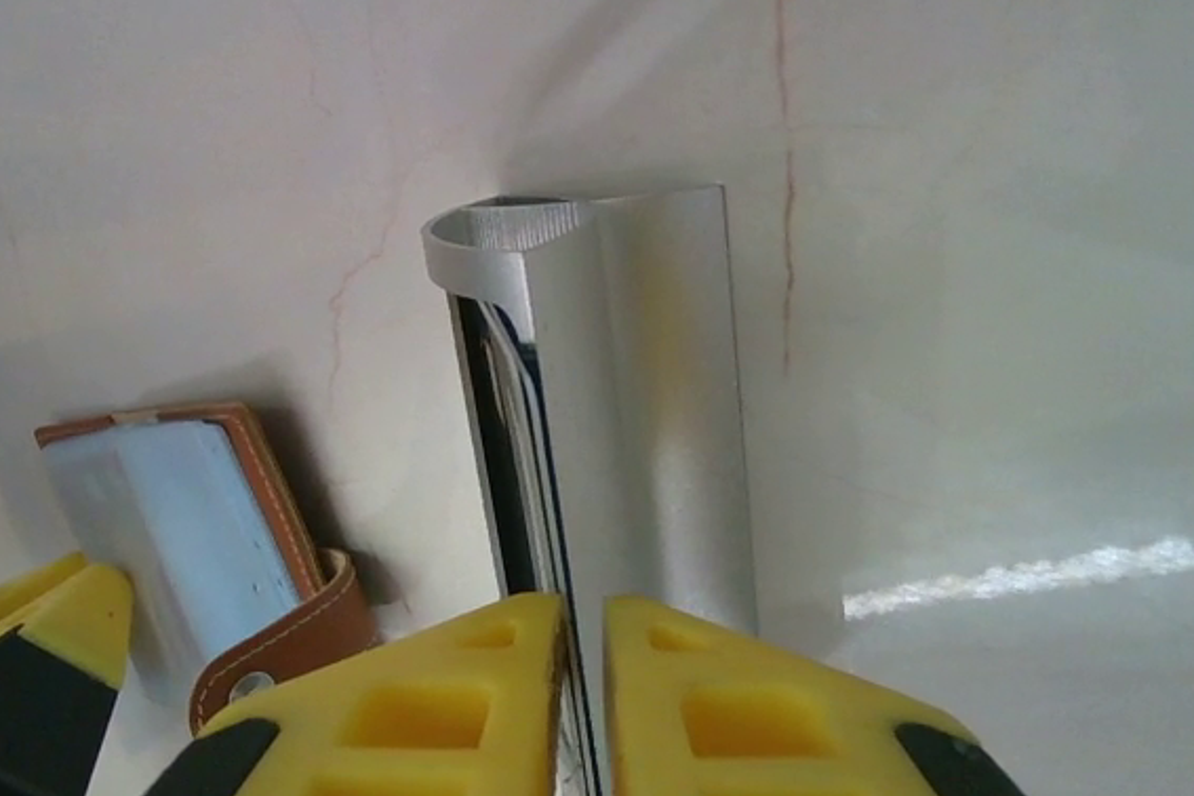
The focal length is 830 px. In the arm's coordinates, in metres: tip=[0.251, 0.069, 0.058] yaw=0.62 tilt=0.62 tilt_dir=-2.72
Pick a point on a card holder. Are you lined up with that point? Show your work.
Card holder: at (177, 498)
Where the gripper would land, going straight down: (755, 464)
Gap right in the image ≈ -0.168 m
Gap up in the image ≈ -0.061 m
Image right, in the arm's axes = (cos(yaw), sin(yaw)) = (cos(0.62), sin(0.62)) = (0.814, 0.581)
Image up, in the arm's axes = (-sin(yaw), cos(yaw)) = (-0.581, 0.814)
Move = gap right · image right + gap up · image up = -0.168 · (0.814, 0.581) + (-0.061) · (-0.581, 0.814) = (-0.101, -0.147) m
Target = tip + move = (0.251, 0.069) + (-0.101, -0.147) = (0.150, -0.078) m
Length of the move = √((-0.101)² + (-0.147)²) = 0.178 m
Lined up (within 0.02 m)? 0.178 ≥ 0.02, so no
